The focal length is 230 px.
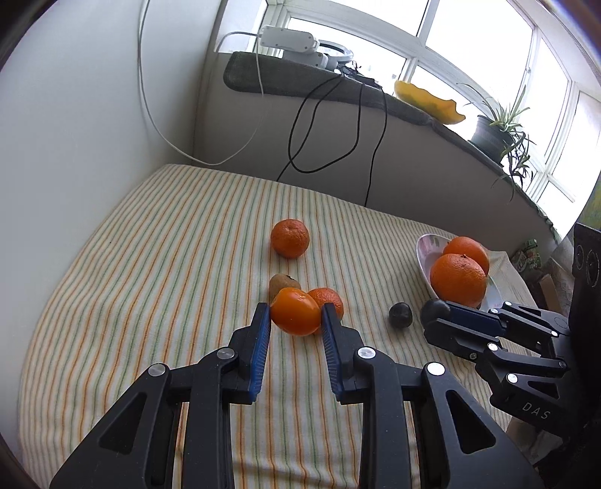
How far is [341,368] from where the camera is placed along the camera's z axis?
0.07 meters

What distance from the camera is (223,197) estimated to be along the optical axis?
276 millimetres

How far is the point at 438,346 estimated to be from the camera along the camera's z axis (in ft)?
0.39

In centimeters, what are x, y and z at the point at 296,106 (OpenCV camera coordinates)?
(0.1, -26.8, 37.2)

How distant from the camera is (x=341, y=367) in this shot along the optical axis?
7.3 cm

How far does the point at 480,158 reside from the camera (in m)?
0.41

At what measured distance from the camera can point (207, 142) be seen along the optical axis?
16.48 inches

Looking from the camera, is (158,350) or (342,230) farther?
(342,230)

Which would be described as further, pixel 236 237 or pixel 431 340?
pixel 236 237

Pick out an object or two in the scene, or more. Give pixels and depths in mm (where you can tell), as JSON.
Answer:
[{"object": "striped cloth", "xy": [169, 263], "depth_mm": 186}, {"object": "potted plant", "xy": [496, 132]}, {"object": "small smooth orange fruit", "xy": [296, 318], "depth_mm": 111}, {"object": "yellow dish", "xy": [428, 102], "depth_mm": 364}]

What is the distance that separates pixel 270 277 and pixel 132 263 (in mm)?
132

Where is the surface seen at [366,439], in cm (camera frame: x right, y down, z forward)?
(1.9, 5.2, 4.6)

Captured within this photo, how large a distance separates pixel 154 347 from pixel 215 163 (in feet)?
1.35

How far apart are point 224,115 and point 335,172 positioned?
25.8 cm

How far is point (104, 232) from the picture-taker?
18.4 cm

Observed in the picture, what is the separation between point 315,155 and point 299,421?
430 millimetres

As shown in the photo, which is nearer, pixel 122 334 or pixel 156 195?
pixel 122 334

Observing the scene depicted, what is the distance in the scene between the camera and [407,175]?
46.4 centimetres
